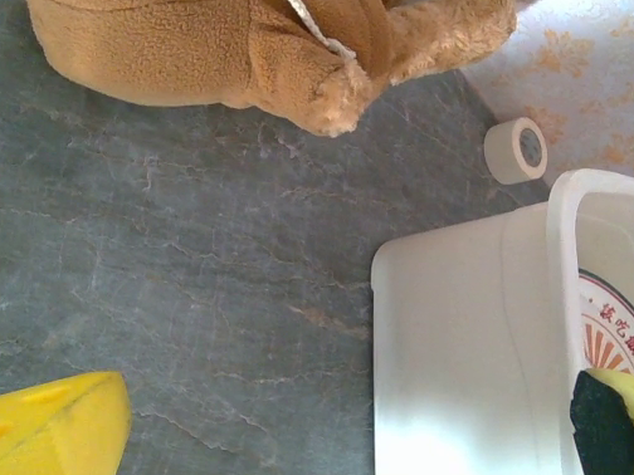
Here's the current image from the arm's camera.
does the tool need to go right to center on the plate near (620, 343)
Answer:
Yes.
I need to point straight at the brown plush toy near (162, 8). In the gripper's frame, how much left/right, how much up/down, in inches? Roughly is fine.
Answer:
3 inches to the left; 2 inches up.
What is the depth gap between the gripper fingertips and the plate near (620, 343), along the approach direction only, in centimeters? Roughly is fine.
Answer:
27 centimeters.
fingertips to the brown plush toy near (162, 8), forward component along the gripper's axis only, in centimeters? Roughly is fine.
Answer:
18 centimeters.
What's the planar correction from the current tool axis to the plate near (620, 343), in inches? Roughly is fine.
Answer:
9 inches to the right; 8 inches down.
